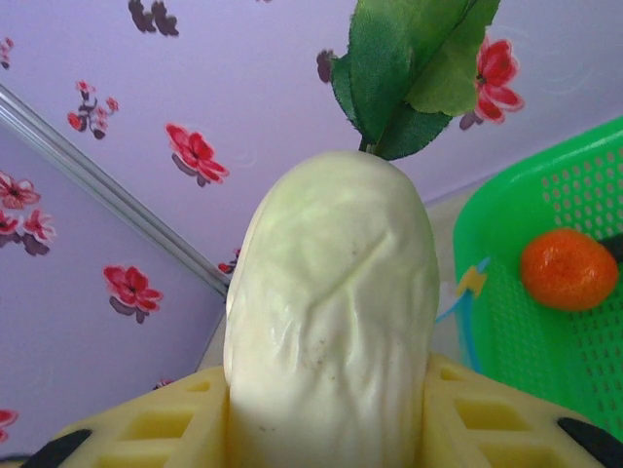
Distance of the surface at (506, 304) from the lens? 270 mm
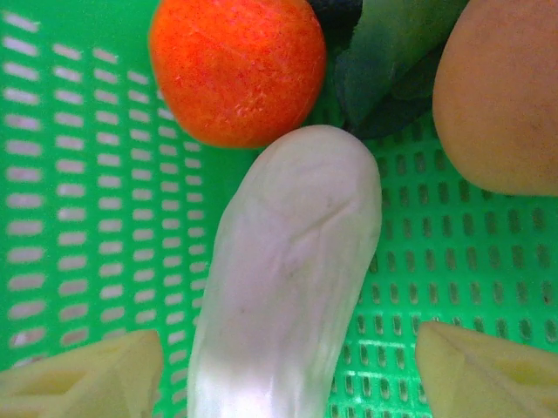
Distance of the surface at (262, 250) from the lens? 93 mm
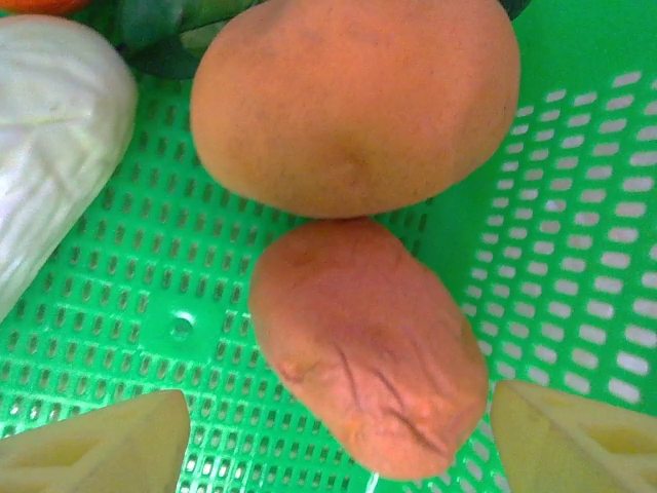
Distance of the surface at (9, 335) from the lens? 143 mm
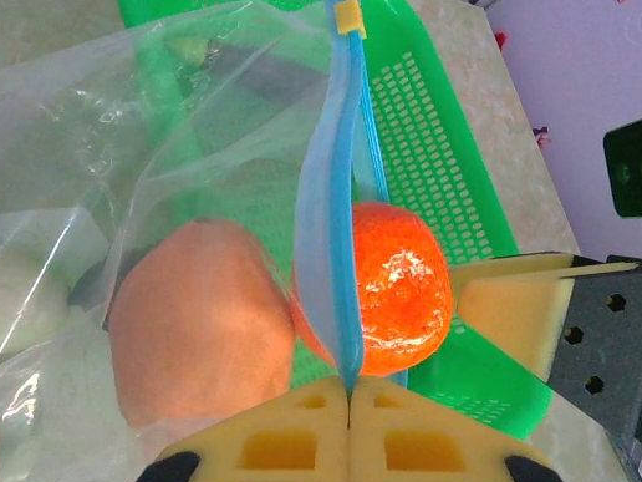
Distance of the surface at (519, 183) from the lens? 640 mm
